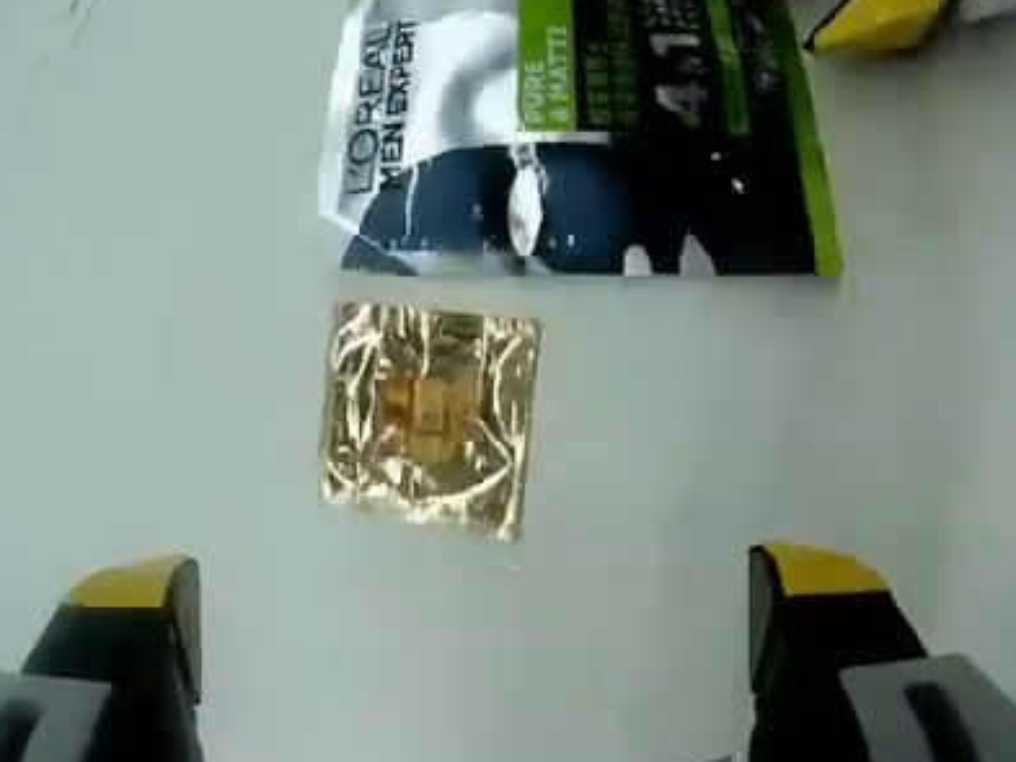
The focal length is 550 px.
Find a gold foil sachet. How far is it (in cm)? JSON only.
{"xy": [427, 417], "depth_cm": 15.5}
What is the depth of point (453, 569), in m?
0.15
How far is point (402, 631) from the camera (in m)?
0.15
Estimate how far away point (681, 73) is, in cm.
14.7
